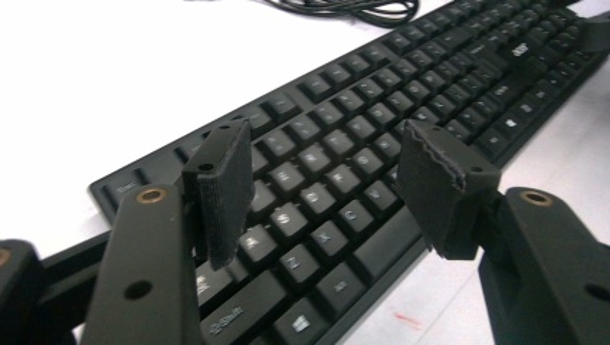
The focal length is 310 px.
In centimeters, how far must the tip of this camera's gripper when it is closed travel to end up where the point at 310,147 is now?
6.5

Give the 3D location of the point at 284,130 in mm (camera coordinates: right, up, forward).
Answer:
(-12, 24, 180)

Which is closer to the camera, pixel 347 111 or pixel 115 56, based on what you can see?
pixel 347 111

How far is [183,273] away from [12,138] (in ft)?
0.61

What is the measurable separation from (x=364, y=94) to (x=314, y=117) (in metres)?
0.04

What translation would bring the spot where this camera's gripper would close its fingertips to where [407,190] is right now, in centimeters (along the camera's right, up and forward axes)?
(3.1, -1.1, 0.0)

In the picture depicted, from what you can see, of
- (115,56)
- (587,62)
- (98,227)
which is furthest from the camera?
(587,62)

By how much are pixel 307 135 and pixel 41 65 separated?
18.3 cm

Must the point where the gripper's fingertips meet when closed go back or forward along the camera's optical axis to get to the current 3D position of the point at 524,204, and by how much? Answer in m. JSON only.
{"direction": "back", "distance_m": 0.035}

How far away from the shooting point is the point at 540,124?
0.22 m

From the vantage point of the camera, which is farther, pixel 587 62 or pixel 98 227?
pixel 587 62

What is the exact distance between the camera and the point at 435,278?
0.545 feet

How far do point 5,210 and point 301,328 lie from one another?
0.15 metres

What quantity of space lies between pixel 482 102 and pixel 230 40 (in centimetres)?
19.0

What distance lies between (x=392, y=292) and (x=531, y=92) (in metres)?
0.19

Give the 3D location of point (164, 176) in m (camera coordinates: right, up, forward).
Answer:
(-0.070, -0.002, 0.155)

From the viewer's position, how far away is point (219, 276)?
5.26 inches

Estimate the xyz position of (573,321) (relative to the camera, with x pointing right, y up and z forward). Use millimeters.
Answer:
(41, -23, 48)

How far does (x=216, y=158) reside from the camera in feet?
0.28

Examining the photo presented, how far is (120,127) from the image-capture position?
18.6 centimetres

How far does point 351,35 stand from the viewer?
0.884 feet

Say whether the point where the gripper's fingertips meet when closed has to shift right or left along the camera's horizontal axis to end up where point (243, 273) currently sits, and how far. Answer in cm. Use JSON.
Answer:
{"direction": "left", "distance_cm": 3.2}

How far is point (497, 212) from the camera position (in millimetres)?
79

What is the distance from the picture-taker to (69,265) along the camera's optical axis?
6.9 centimetres

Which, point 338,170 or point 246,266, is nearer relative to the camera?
point 246,266

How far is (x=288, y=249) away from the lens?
148 mm

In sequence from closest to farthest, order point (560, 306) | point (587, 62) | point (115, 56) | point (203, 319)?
point (560, 306)
point (203, 319)
point (115, 56)
point (587, 62)
